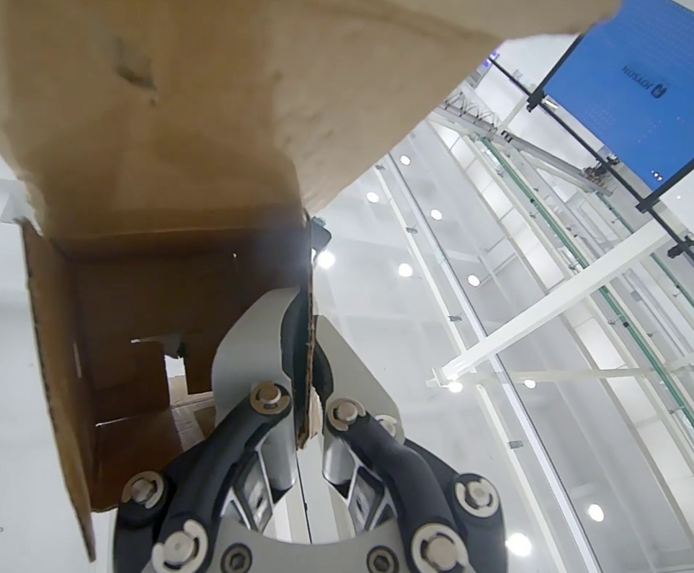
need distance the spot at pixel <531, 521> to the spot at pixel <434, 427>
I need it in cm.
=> From the spot at pixel <531, 521> to the spot at pixel <434, 427> it is 146.2 cm.
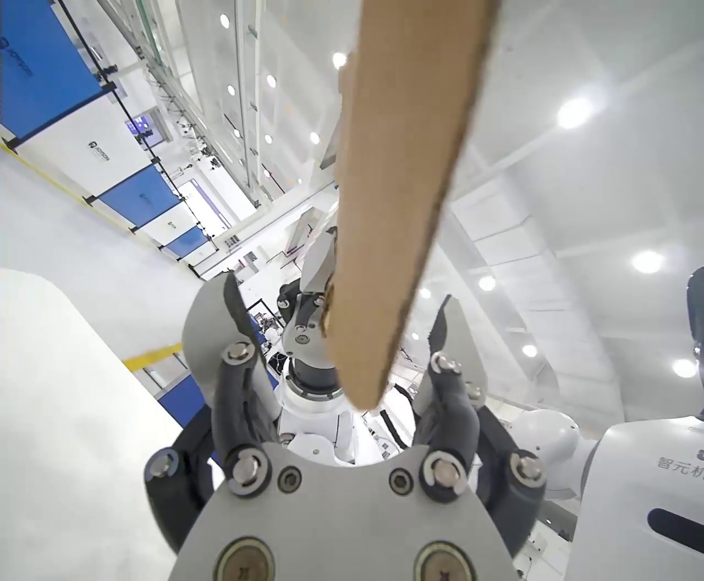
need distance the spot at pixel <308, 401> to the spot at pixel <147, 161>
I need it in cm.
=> From the spot at pixel <308, 401> to the spot at pixel <147, 161> it is 477.2 cm.
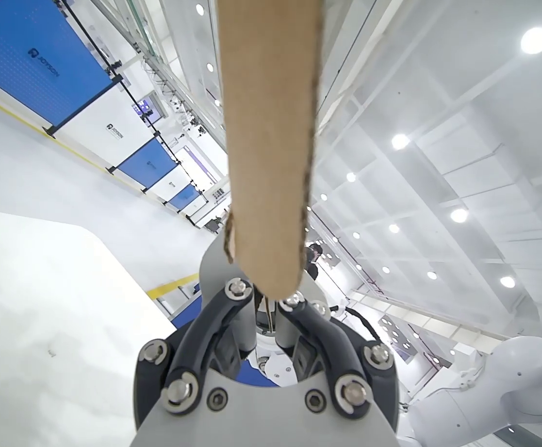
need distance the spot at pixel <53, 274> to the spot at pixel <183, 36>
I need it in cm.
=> From the spot at pixel <53, 274> to the spot at pixel <183, 36> it is 695.5 cm.
